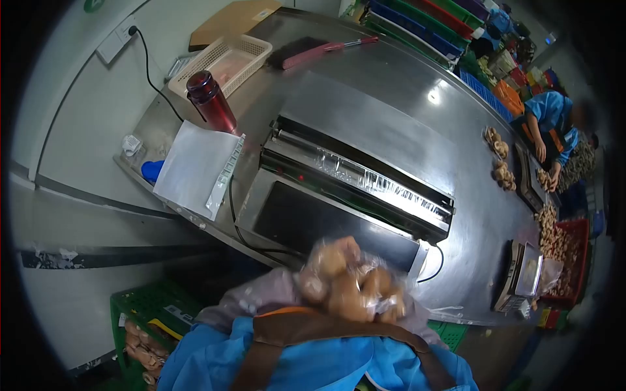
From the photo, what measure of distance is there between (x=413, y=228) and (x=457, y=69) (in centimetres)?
255.4

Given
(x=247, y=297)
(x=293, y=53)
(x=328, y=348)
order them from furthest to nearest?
(x=293, y=53) > (x=247, y=297) > (x=328, y=348)

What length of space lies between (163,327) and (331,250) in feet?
1.556

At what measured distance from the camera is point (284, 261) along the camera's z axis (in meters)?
0.534

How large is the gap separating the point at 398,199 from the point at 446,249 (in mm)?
355

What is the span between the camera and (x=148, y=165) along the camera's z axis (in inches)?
19.94

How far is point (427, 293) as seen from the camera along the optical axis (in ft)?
1.725

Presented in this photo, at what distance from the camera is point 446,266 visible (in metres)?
0.550

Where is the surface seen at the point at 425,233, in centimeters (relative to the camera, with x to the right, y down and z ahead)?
(27.7, 10.7, 44.3)

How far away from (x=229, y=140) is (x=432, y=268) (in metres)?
0.722

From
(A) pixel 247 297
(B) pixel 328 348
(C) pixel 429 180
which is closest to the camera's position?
(B) pixel 328 348

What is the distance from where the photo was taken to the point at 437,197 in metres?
0.432

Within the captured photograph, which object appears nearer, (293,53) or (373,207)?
(373,207)

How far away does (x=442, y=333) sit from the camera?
610 millimetres

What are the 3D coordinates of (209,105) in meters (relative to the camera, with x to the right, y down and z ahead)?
(-0.269, -0.221, 0.426)

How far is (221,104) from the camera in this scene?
0.451 metres

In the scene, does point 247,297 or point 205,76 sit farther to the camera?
point 205,76

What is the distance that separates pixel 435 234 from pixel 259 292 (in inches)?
16.29

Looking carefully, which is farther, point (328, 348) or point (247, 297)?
point (247, 297)

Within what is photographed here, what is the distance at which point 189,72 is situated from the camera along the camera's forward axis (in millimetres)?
550

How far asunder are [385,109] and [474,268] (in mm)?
677

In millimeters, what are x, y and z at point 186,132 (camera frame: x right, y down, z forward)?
(-393, -181, 503)

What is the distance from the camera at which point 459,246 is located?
1.861 ft
